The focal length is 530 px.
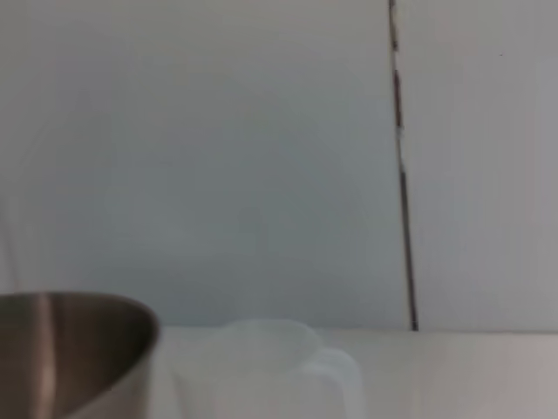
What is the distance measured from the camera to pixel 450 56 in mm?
385

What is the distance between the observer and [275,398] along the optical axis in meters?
0.350

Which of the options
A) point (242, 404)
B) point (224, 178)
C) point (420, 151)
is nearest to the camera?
point (242, 404)

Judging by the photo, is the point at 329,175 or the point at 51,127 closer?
the point at 329,175

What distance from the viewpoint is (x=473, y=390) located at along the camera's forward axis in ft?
1.114

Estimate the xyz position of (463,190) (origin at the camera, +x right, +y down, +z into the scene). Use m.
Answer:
(0.136, -0.015, 0.404)

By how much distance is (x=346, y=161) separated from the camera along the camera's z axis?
1.388 feet

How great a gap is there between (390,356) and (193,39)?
0.296 metres

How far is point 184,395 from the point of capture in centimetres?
36.4

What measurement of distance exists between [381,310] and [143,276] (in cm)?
22.4

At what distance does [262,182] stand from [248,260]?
0.236 ft

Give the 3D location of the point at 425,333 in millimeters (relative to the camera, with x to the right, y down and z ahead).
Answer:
(114, 100, 433)

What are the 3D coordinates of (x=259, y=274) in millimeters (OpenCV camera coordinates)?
(-23, 57, 468)

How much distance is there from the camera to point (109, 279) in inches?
20.24

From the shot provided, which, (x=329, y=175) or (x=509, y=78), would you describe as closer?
(x=509, y=78)

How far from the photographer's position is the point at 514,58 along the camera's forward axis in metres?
0.374

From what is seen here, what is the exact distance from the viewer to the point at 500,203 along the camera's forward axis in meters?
0.398

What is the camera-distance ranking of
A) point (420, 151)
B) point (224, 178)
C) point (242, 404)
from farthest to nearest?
point (224, 178) > point (420, 151) > point (242, 404)

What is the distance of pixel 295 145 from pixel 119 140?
16.3 centimetres

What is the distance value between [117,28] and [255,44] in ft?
0.410

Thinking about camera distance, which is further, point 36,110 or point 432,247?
point 36,110

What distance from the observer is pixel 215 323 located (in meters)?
0.490

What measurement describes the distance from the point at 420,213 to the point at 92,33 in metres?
0.317
